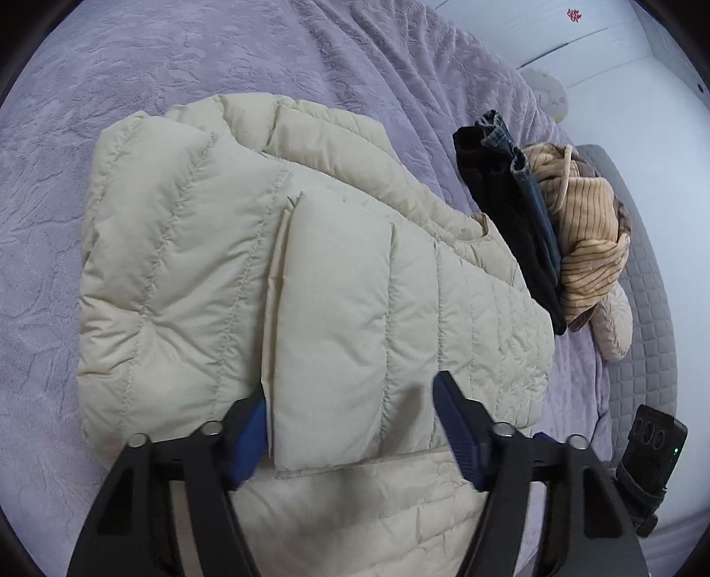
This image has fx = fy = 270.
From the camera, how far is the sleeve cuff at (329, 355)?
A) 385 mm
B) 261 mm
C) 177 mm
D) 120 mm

D) 120 mm

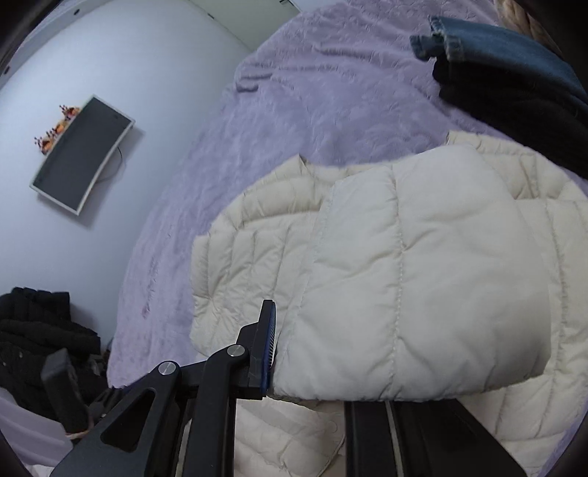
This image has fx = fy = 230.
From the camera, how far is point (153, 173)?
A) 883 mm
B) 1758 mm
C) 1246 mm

C) 1246 mm

